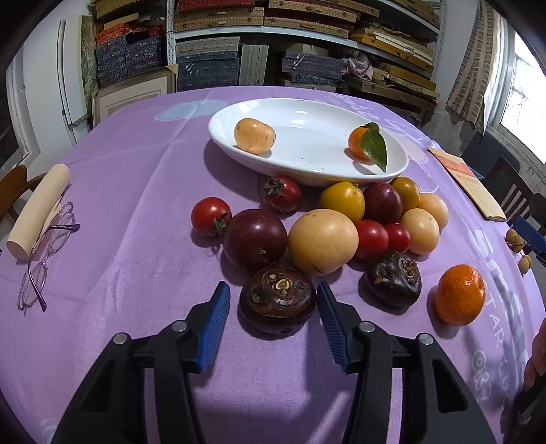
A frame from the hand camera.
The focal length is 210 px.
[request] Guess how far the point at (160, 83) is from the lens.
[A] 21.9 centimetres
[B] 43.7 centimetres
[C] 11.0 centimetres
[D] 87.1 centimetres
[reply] D
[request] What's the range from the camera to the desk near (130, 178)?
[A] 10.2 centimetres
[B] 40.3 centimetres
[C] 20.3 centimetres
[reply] C
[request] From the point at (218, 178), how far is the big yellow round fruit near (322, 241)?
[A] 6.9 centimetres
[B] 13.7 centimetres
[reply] B
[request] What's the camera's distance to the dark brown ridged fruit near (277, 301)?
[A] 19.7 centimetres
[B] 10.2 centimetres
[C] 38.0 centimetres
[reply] B
